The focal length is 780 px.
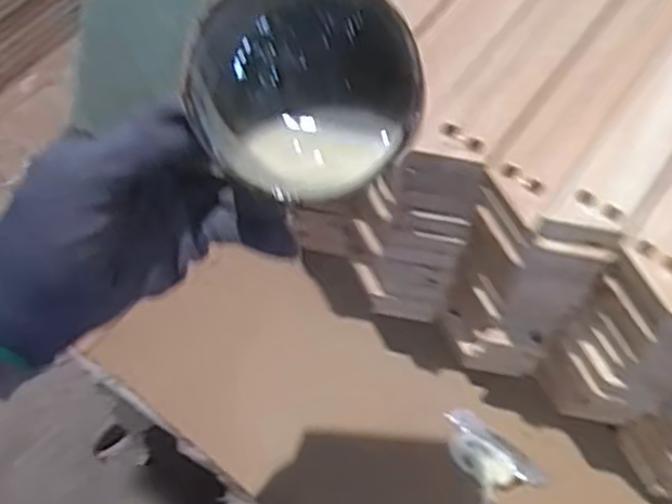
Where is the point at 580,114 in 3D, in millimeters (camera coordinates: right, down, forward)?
(154, -87, 472)

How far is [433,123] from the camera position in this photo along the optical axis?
18.82 inches

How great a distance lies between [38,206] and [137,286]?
52mm

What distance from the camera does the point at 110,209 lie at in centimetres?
31.3

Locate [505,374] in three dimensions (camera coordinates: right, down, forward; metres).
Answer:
(0.150, 0.108, 0.670)

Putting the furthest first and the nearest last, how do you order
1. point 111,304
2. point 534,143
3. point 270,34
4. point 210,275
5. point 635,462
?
point 210,275, point 635,462, point 534,143, point 111,304, point 270,34

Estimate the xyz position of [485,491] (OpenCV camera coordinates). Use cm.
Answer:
(12.4, 19.8, 63.3)

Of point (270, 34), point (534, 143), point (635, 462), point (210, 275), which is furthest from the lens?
point (210, 275)

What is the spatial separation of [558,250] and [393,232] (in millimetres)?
127

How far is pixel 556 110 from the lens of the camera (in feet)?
1.55

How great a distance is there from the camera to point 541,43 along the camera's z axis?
49.6cm

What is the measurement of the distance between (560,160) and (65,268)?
0.28 m

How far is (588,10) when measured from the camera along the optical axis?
0.51 metres

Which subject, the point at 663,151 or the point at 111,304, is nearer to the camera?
the point at 111,304

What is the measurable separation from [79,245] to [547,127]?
286mm

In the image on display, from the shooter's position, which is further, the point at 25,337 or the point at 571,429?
the point at 571,429

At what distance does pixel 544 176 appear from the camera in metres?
0.45

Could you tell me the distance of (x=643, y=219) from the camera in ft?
1.44

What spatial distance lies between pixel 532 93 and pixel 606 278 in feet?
0.41

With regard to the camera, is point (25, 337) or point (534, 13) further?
point (534, 13)

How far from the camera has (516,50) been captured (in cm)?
49.2

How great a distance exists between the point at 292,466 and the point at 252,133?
0.41 m

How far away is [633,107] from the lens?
18.74 inches
